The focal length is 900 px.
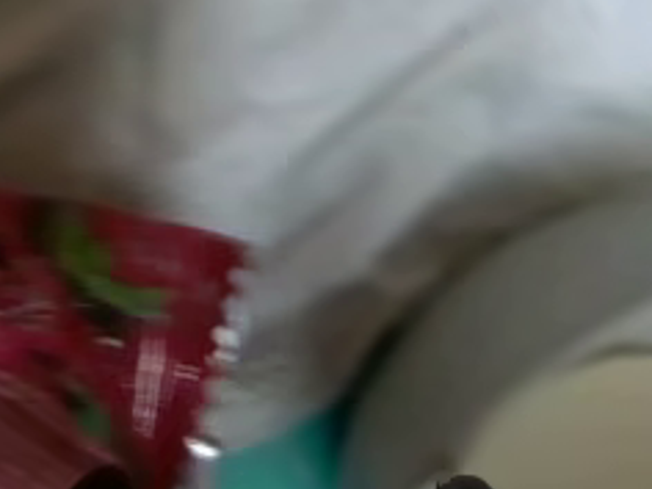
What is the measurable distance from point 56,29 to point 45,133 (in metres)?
0.015

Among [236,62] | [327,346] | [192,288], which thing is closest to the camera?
[192,288]

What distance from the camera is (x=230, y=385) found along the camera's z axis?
0.465ft

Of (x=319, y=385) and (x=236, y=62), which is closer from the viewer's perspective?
(x=236, y=62)

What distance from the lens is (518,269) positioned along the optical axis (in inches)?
5.17

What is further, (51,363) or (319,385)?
(319,385)

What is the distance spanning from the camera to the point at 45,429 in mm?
113

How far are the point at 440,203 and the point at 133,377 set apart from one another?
0.183 feet

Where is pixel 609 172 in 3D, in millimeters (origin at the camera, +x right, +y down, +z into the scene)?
(42, -11, 135)

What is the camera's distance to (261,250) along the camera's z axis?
0.131 metres

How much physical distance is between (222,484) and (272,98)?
2.77 inches

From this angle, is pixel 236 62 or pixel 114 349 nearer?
pixel 114 349

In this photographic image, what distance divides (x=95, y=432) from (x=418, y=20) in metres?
0.068

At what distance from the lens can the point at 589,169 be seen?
13.4 cm

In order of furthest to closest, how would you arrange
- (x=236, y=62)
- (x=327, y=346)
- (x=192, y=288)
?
(x=327, y=346)
(x=236, y=62)
(x=192, y=288)

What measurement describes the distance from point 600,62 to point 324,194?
0.043 m

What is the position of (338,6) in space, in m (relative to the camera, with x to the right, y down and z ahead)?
(0.002, -0.031, 0.117)

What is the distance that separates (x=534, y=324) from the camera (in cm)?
11.8

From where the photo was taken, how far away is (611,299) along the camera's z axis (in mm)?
115

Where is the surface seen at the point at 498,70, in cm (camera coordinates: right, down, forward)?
(2.4, -2.4, 12.5)

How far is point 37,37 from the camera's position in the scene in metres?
0.113

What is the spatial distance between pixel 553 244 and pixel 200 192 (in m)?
0.052

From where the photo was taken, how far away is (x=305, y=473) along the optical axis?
0.514 ft
